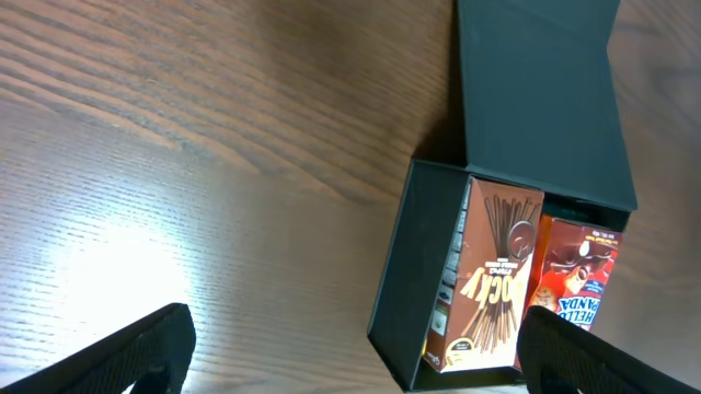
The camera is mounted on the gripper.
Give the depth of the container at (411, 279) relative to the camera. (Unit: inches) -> 11.9 inches
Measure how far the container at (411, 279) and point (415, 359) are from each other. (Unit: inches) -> 2.4 inches
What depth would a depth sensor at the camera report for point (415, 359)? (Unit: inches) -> 10.9 inches
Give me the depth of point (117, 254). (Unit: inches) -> 10.3 inches
